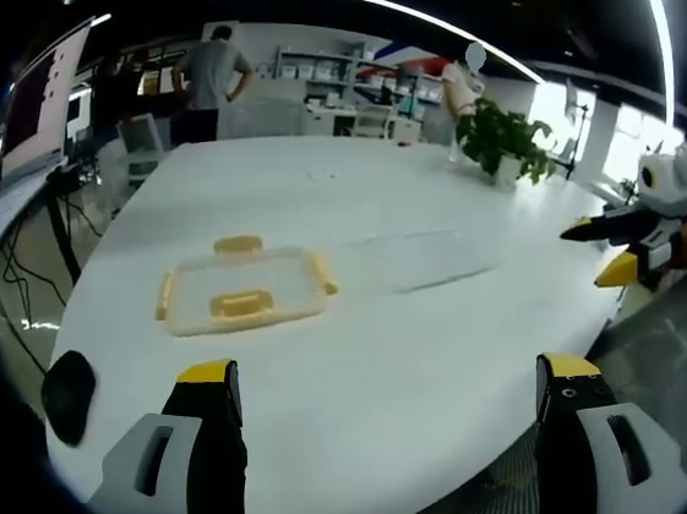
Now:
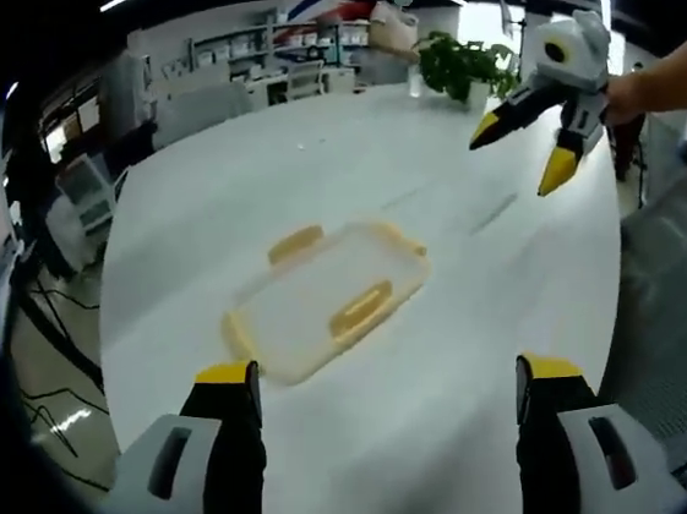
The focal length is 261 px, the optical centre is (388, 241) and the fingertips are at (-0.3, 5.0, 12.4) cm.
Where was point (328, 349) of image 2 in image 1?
[207, 324]
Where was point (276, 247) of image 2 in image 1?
[219, 241]
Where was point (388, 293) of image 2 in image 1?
[268, 304]
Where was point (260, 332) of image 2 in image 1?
[180, 293]
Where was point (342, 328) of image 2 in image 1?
[220, 312]
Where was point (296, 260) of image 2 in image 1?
[235, 258]
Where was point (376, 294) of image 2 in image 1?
[254, 298]
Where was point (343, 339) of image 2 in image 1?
[219, 321]
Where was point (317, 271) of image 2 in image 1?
[244, 272]
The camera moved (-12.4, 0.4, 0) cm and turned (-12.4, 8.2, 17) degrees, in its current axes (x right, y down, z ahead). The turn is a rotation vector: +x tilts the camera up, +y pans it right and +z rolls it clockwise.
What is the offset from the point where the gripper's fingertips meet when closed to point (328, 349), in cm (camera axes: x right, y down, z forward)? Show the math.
Same point in image 1: (207, 324)
Lens distortion: too large to triangulate
Estimated depth ≈ 18.8 cm
Right of the camera ≈ -4.7 cm
Down from the camera ≈ 8.5 cm
Offset = (right, down, depth) - fingertips = (-4.7, 8.5, 18.8) - (-0.3, 5.0, 12.4) = (-4.4, 3.5, 6.4) cm
Would closing now pinch that exact spot? no
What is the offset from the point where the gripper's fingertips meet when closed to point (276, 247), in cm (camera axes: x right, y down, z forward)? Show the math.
Same point in image 1: (219, 241)
Lens distortion: too large to triangulate
Estimated depth ≈ 22.4 cm
Right of the camera ≈ -10.3 cm
Down from the camera ≈ 0.6 cm
Offset = (right, down, depth) - fingertips = (-10.3, 0.6, 22.4) - (-0.3, 5.0, 12.4) = (-10.0, -4.4, 10.0) cm
Would closing now pinch that exact spot? no
